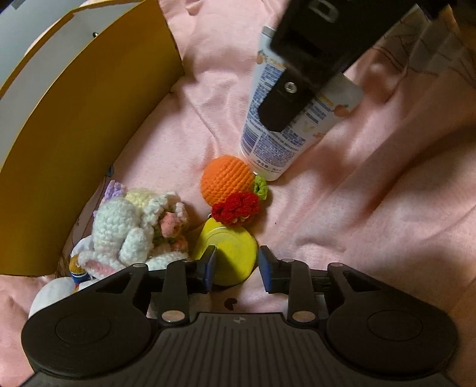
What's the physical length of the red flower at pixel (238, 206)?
Approximately 3.3 cm.
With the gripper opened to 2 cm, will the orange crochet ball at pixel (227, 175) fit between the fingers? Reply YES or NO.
NO.
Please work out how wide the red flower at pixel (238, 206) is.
Approximately 2.1 cm.
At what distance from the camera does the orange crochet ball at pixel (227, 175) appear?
Approximately 16.0 cm.
